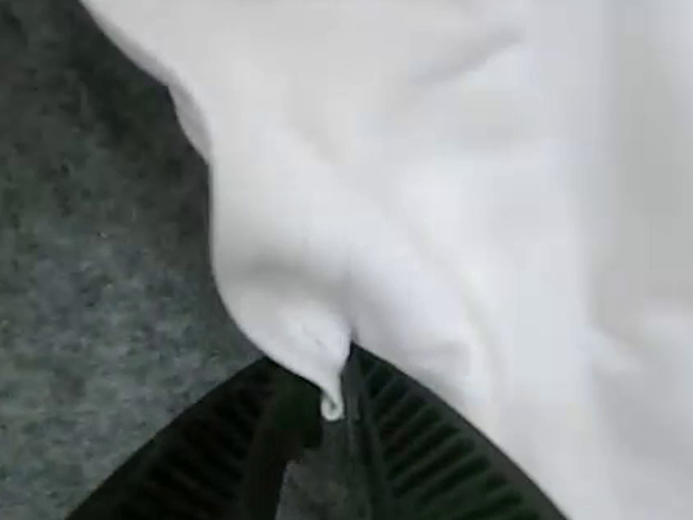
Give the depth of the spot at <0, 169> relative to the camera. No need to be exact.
4 inches
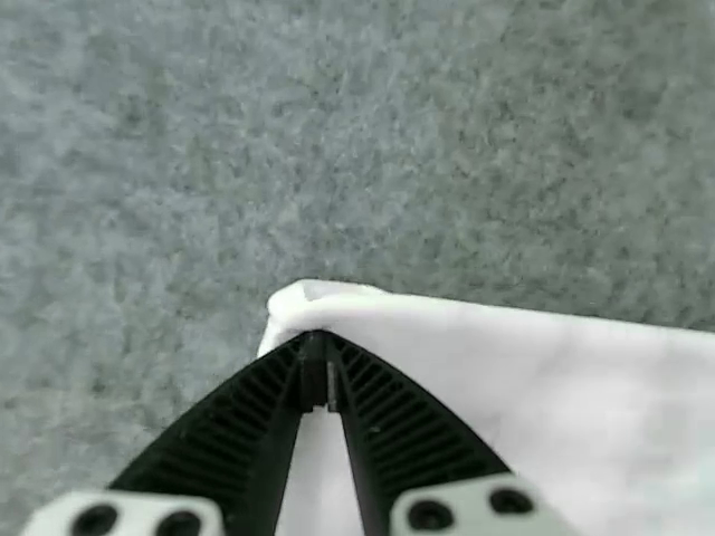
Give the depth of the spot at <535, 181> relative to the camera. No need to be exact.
5 inches
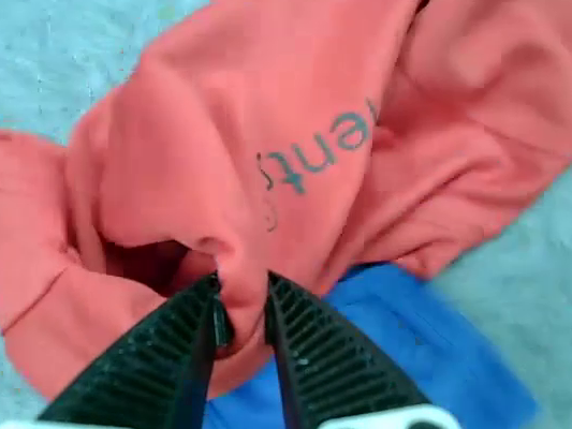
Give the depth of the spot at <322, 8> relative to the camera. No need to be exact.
7 inches
